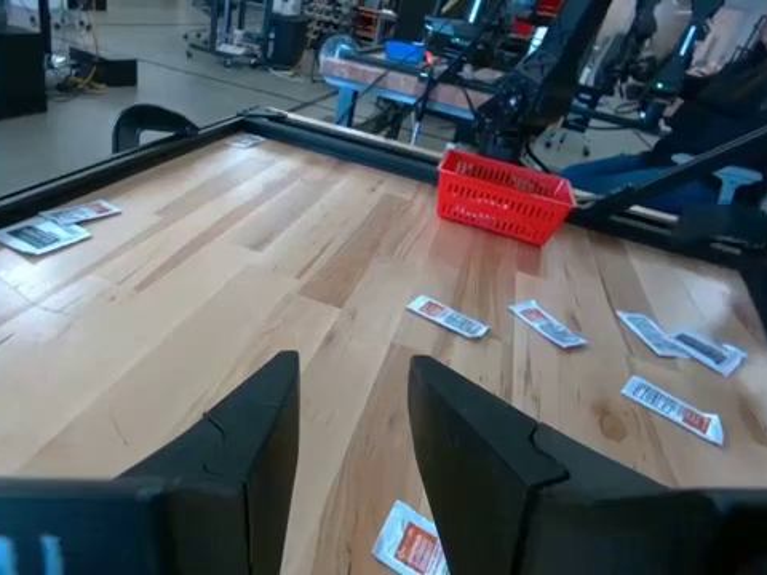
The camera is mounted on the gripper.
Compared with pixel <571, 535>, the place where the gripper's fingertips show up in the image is higher.
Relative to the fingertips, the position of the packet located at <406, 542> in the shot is lower.
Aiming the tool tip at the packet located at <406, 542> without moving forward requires 0.032 meters to the right and 0.137 meters down.
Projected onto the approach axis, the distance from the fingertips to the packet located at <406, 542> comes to 0.091 meters.
